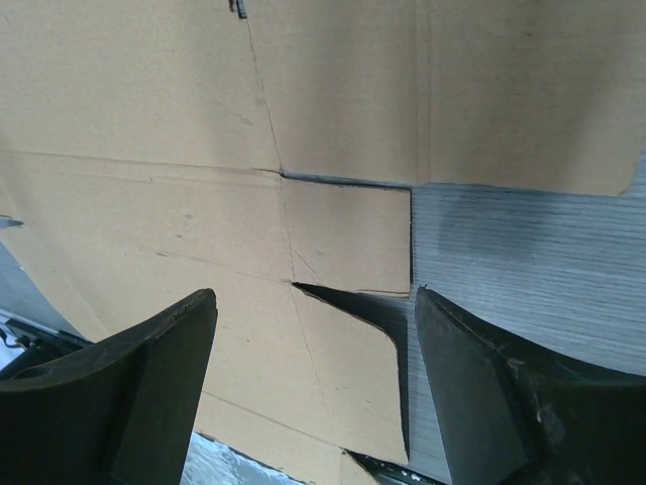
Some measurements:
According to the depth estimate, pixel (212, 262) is 22.9 centimeters from the camera.
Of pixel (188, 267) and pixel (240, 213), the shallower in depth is pixel (240, 213).
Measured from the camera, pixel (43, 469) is 6.2 centimeters away.
